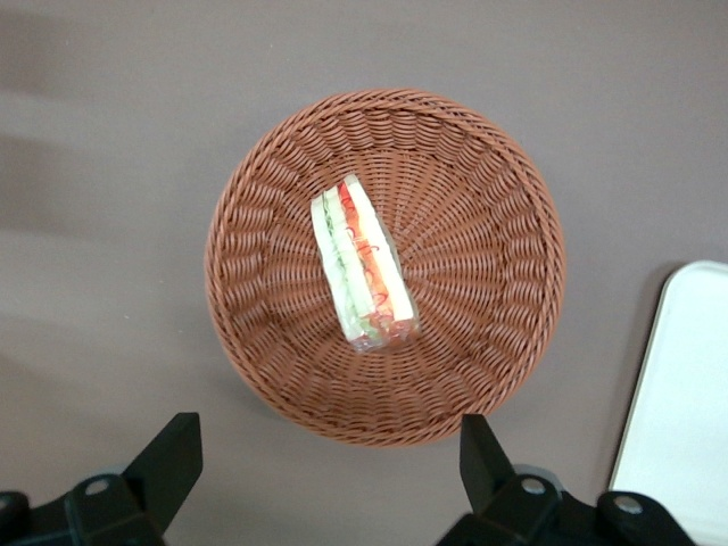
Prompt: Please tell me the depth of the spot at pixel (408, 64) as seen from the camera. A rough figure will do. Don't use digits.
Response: Forty centimetres

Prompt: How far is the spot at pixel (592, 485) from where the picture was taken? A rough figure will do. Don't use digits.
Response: Forty-three centimetres

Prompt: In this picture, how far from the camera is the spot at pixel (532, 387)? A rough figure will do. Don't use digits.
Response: Forty-two centimetres

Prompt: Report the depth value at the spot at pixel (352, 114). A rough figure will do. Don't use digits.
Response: Thirty-five centimetres

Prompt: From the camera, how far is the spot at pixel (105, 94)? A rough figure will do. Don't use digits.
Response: Forty centimetres

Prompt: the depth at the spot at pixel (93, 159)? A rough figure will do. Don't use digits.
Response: Forty-one centimetres

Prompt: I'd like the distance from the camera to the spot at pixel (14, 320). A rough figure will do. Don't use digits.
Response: Forty-two centimetres

